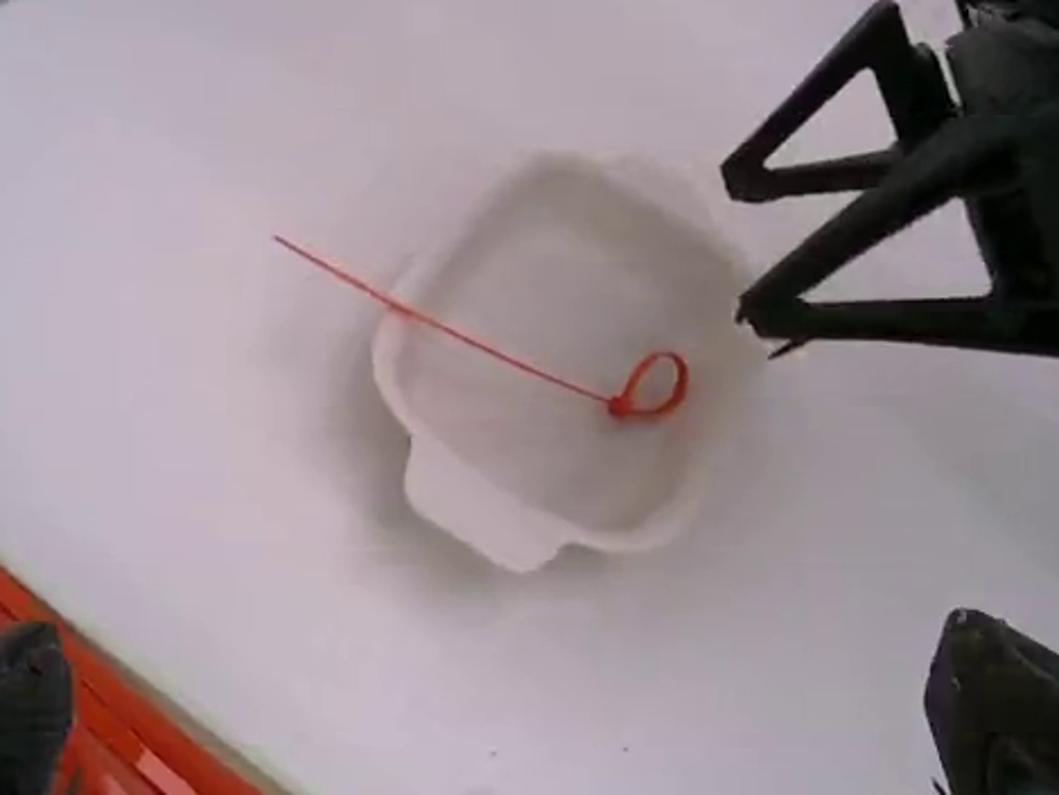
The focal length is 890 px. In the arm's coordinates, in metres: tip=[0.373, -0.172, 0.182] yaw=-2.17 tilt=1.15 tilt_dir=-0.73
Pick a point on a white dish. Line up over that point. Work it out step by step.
White dish: pixel (491, 525)
Spot straight below the gripper: below the picture
Error right in the picture: about 0.045 m
Error up in the picture: about 0.107 m
Picture right, in the arm's axes = (cos(yaw), sin(yaw)) = (cos(-2.17), sin(-2.17)) = (-0.564, -0.826)
Picture up, in the arm's axes = (-sin(yaw), cos(yaw)) = (0.826, -0.564)
Move = error right * picture right + error up * picture up = 0.045 * (-0.564, -0.826) + 0.107 * (0.826, -0.564) = (0.063, -0.098) m
New position = tip + move = (0.373, -0.172) + (0.063, -0.098) = (0.436, -0.270) m
Length of the move = sqrt(0.063^2 + (-0.098)^2) = 0.117 m
Lined up before moving (within 0.02 m)? 0.117 >= 0.02, so no
